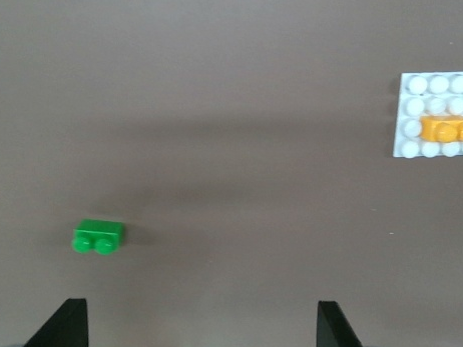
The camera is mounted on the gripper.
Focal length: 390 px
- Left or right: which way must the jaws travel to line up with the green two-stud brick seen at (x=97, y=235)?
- left
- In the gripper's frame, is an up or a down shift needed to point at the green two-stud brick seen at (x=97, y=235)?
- down
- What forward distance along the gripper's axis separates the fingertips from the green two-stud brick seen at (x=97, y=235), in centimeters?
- about 39.9 cm
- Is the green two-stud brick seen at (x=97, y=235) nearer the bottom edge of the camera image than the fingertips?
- no
